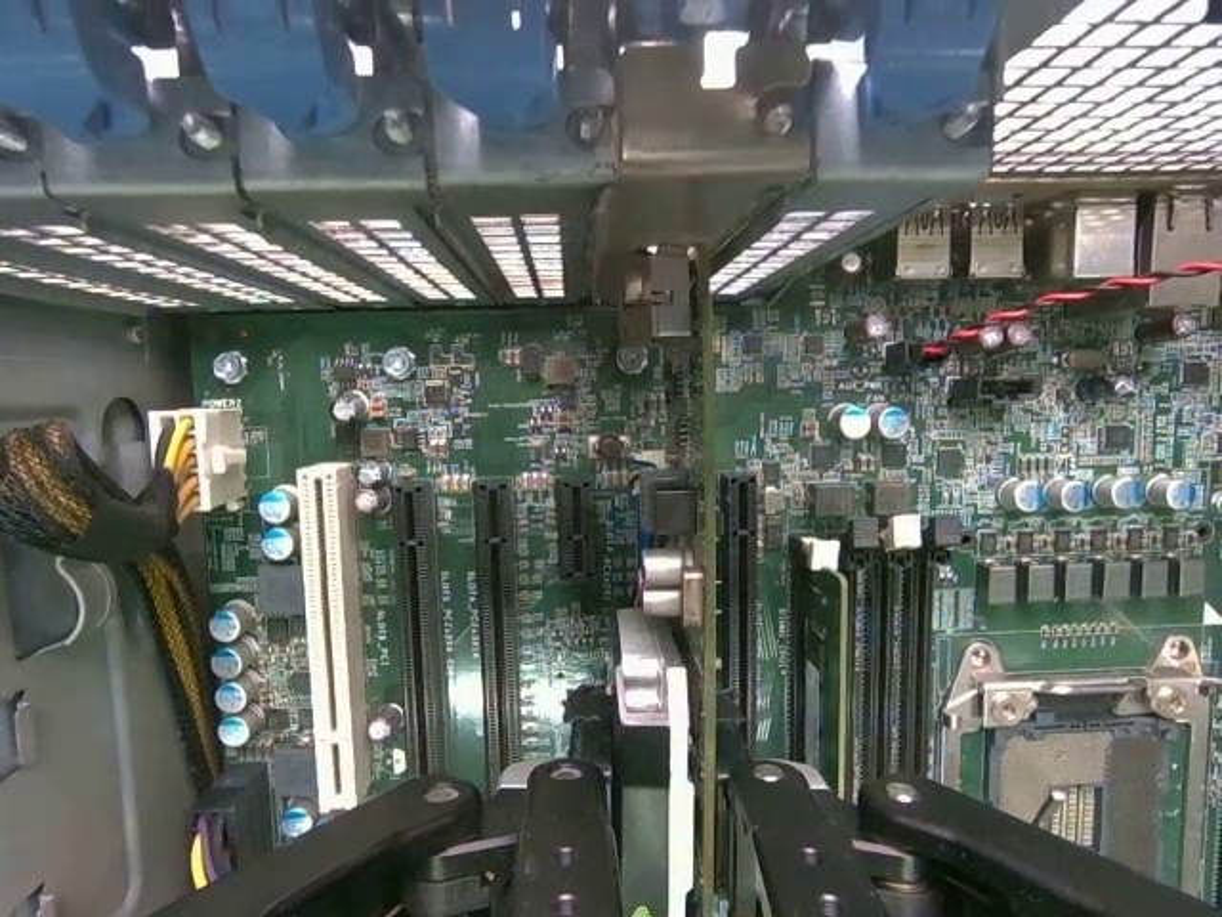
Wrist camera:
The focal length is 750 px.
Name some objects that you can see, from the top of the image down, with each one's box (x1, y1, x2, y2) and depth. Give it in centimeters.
green motherboard: [193, 273, 1222, 900], 19.5 cm
silver capacitor: [330, 390, 372, 424], 18.2 cm
white power connector: [147, 407, 246, 512], 17.1 cm
black cable bundle: [0, 422, 221, 791], 12.2 cm
silver capacitor: [355, 458, 393, 487], 18.3 cm
white PCI slot: [296, 462, 372, 812], 17.7 cm
black expansion slot: [718, 472, 760, 747], 19.1 cm
silver capacitor: [1146, 474, 1195, 512], 19.4 cm
silver capacitor: [1092, 474, 1144, 510], 19.4 cm
silver capacitor: [997, 478, 1041, 514], 19.3 cm
silver capacitor: [1043, 478, 1088, 514], 19.3 cm
black expansion slot: [474, 480, 521, 789], 19.0 cm
black expansion slot: [554, 480, 598, 583], 18.6 cm
black expansion slot: [391, 481, 449, 778], 19.1 cm
silver capacitor: [353, 487, 391, 516], 18.2 cm
silver capacitor: [208, 598, 258, 644], 18.6 cm
silver capacitor: [210, 636, 260, 680], 18.7 cm
silver capacitor: [367, 703, 405, 741], 19.1 cm
silver capacitor: [218, 705, 265, 749], 18.8 cm

